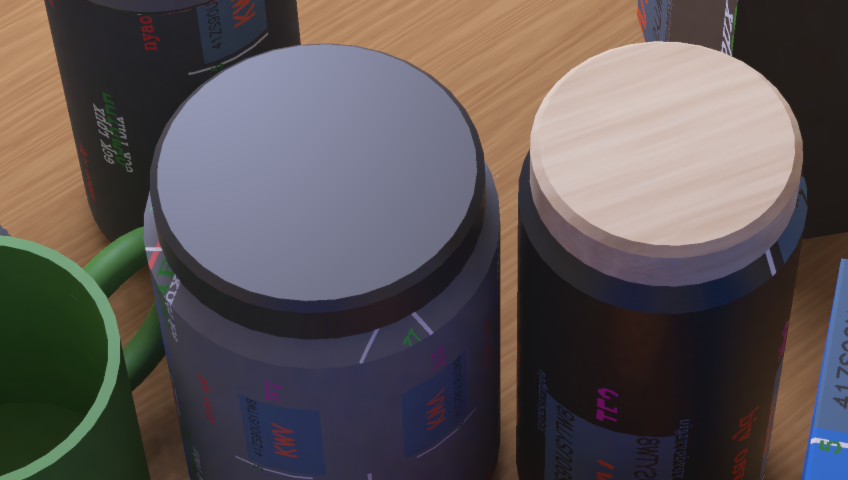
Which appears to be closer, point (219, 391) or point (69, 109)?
point (219, 391)

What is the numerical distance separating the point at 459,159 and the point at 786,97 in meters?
0.121

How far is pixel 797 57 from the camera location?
0.687 m

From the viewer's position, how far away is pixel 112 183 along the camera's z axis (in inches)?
28.63

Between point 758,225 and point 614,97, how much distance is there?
0.154 ft

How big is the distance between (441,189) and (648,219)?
0.181ft

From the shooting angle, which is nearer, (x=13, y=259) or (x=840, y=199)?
(x=13, y=259)

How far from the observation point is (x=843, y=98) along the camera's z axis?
705 millimetres

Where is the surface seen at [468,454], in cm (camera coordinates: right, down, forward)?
(1.1, 5.5, 67.5)

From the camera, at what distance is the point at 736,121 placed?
0.599 m

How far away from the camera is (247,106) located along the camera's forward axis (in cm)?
63.0

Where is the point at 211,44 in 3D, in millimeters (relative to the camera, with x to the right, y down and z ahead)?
(-54, -50, 673)

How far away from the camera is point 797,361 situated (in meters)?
0.734

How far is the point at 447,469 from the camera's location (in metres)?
0.670

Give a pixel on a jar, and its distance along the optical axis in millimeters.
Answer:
[655, 268], 584 millimeters

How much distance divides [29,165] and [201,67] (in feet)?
0.391

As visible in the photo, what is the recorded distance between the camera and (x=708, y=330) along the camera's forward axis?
0.601 m

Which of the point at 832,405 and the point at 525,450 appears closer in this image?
the point at 832,405
